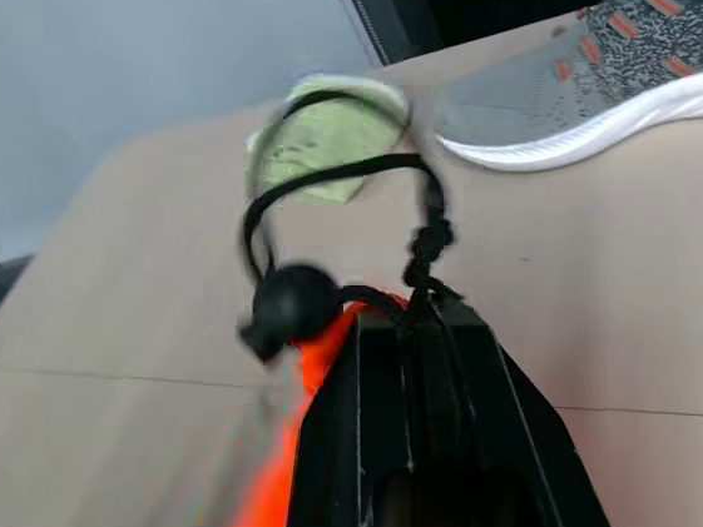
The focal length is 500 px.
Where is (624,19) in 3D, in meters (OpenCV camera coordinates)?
(0.169, -0.151, 0.299)

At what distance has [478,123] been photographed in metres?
0.370

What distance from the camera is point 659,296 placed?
0.276m

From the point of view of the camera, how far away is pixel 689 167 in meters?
0.314

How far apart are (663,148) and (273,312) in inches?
13.66

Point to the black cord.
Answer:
[340, 172]

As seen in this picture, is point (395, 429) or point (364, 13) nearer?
point (395, 429)

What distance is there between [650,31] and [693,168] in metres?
0.090

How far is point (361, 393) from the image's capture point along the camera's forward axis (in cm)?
6.6

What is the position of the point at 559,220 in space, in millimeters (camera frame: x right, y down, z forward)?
(143, -29, 336)

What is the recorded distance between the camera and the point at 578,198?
0.340m

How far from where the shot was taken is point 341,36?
72.6cm

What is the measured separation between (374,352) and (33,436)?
0.517 m

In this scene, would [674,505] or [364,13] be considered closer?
[674,505]

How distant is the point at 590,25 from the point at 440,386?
1.092 feet

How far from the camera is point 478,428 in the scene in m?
0.062

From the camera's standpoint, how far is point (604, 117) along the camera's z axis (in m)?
0.327
